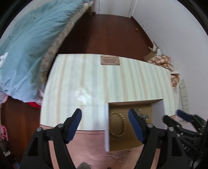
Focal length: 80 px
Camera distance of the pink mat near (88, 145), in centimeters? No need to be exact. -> 20 cm
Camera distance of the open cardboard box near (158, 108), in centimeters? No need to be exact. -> 21 cm
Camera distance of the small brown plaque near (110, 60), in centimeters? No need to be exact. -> 30 cm
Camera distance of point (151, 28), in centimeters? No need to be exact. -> 88 cm
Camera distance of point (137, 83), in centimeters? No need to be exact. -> 28 cm
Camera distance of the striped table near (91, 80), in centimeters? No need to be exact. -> 27 cm
